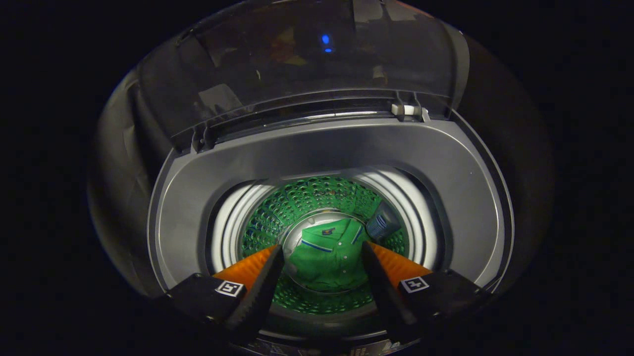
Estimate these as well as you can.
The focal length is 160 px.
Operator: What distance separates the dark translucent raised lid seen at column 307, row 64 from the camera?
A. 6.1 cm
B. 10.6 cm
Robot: B
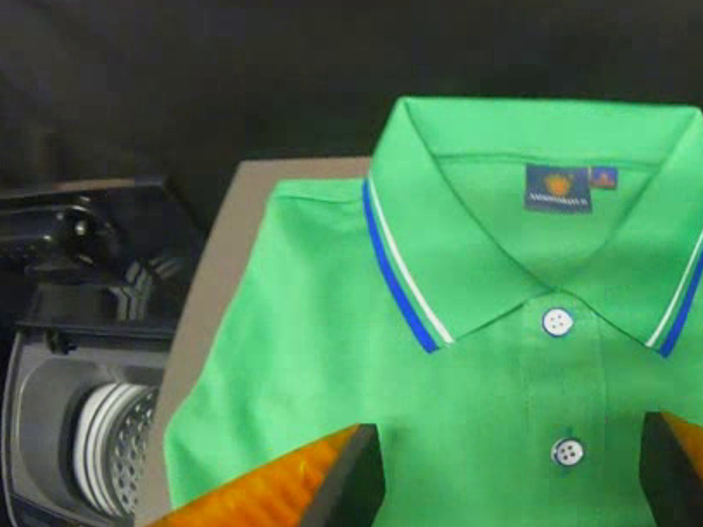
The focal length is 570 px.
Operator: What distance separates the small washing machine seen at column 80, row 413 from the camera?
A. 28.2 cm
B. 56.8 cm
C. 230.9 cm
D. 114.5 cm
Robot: B
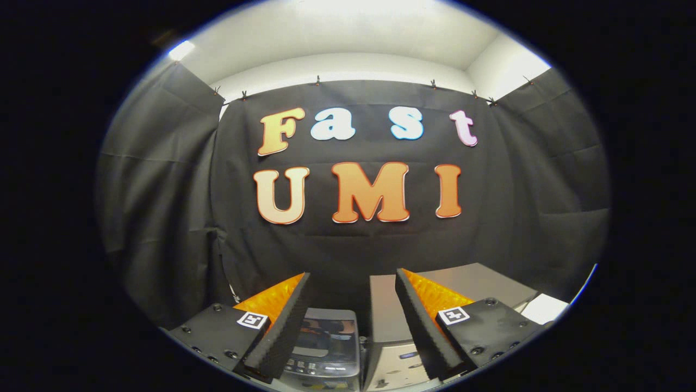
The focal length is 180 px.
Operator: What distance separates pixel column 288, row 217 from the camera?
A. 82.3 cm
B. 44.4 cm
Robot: A
